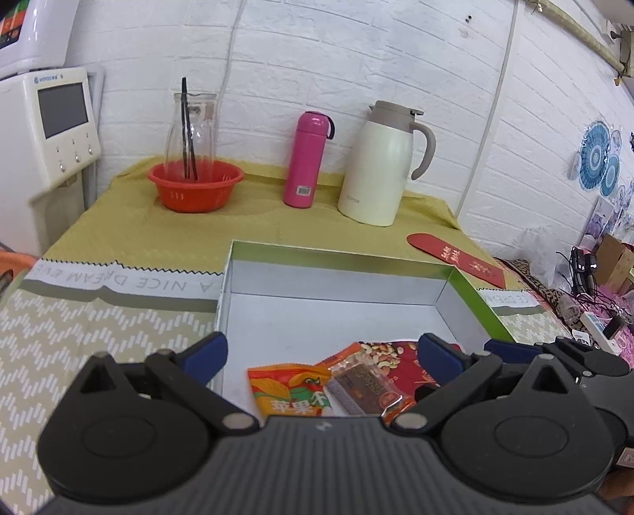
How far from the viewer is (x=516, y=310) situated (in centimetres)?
43.5

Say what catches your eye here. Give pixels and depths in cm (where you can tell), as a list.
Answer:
- bench (119, 238): 35.3 cm
- glass carafe (192, 127)
- cream jug (377, 166): 55.3 cm
- orange-green bag (289, 396): 21.3 cm
- orange basket (196, 186): 42.2 cm
- pink bottle (307, 159): 55.1 cm

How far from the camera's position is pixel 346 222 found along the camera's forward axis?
58.9 cm

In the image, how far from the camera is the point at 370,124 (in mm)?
537

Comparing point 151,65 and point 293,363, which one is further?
point 151,65

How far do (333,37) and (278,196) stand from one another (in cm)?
37.0

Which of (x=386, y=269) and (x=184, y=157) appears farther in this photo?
(x=184, y=157)

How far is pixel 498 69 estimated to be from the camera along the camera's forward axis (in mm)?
562

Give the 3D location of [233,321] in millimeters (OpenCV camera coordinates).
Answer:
(-94, 59, 284)

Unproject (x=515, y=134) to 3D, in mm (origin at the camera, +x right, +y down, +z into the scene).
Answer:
(554, -377, 676)

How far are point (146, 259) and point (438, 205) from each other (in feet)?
2.222

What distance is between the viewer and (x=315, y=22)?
1.497ft

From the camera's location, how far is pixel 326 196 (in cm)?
65.8

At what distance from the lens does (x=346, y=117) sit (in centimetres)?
58.9

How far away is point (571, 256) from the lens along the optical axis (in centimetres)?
80.9

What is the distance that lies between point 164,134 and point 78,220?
266mm

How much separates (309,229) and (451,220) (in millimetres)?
417
